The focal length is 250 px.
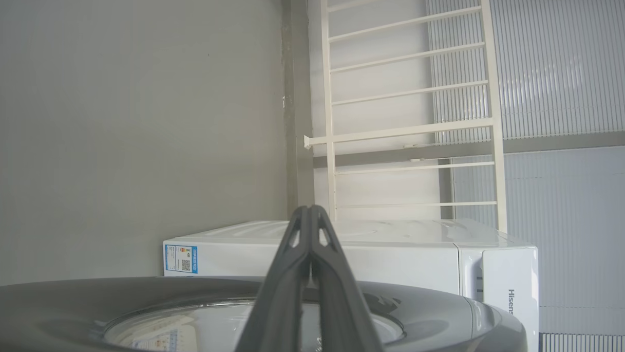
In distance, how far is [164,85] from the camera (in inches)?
25.92

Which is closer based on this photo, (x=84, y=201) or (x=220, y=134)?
(x=84, y=201)

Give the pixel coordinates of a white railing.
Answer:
[409, 126]

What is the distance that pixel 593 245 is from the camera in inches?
37.90

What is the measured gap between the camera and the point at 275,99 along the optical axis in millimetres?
1233

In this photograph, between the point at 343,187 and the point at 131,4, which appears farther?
the point at 343,187

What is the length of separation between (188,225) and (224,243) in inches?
8.93

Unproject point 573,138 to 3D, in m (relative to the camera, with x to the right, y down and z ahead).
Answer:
(1.079, -0.155, 0.975)

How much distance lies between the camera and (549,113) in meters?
0.995

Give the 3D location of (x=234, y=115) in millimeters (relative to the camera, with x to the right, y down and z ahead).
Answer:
(-290, -225, 932)

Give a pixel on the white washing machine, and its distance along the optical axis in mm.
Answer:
[399, 255], 447 mm

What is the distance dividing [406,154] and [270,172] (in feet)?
2.079

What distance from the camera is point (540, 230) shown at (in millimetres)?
1025

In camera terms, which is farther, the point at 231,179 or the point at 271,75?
the point at 271,75

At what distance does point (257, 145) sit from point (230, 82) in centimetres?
26.9

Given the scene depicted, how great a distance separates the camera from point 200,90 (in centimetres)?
77.3

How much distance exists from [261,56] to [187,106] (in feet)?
1.804

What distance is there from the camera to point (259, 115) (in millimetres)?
1087

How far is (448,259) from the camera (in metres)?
0.422
